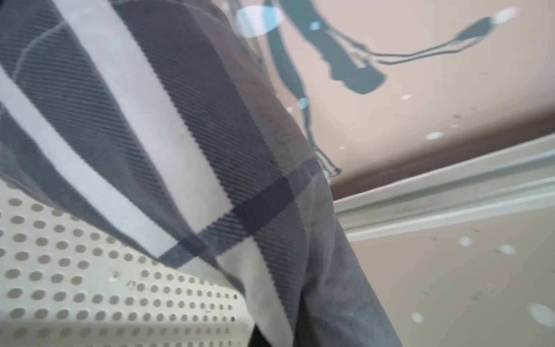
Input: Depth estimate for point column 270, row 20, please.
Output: approximately 0.149 meters
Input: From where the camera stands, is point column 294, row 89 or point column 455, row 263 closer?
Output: point column 294, row 89
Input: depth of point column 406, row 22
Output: approximately 0.144 meters
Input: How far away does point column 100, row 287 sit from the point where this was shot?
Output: approximately 0.183 meters
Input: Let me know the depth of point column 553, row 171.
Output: approximately 0.197 meters
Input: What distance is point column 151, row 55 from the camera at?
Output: approximately 0.063 meters
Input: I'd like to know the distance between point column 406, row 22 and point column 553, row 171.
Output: approximately 0.185 meters
